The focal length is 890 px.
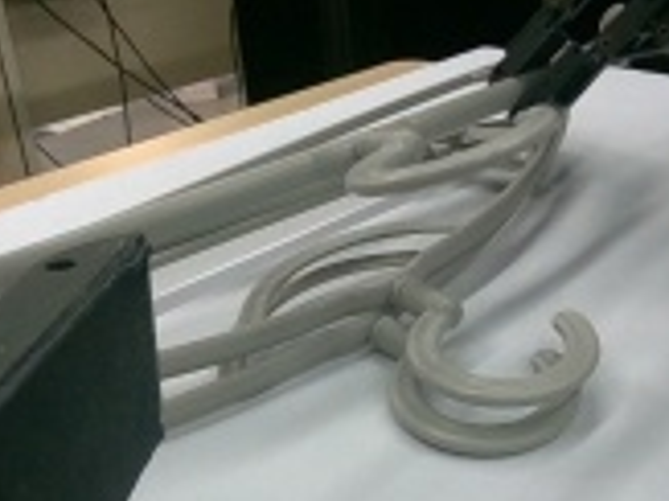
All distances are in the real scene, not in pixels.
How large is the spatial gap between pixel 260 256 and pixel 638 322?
0.568 ft

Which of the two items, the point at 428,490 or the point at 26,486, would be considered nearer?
the point at 26,486

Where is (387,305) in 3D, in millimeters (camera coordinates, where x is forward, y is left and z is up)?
(337, -21, -21)

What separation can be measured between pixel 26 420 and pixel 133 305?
2.5cm

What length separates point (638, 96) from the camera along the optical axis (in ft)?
1.924

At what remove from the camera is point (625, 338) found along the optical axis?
329mm

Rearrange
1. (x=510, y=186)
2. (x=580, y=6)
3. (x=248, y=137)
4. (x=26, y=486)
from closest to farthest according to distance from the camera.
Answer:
1. (x=26, y=486)
2. (x=580, y=6)
3. (x=510, y=186)
4. (x=248, y=137)

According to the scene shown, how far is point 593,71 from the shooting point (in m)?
0.344

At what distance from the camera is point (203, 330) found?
1.202 feet

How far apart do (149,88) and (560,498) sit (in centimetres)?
166.6

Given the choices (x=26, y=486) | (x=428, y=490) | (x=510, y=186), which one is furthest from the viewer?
(x=510, y=186)

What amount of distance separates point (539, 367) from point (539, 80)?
118 millimetres

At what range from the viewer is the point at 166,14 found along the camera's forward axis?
1.789 meters

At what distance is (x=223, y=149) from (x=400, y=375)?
28.8 centimetres

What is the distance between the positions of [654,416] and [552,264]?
11.2 cm

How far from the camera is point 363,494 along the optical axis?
0.269m

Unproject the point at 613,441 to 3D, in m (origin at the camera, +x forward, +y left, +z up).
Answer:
(0.278, -0.089, -0.061)

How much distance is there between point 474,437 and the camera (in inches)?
10.99

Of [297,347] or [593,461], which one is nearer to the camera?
[593,461]

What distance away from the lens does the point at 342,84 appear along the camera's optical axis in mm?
743

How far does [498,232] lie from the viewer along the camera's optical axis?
418 mm

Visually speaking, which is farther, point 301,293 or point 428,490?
point 301,293

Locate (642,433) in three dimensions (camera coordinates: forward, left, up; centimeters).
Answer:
(28.0, -9.9, -5.9)
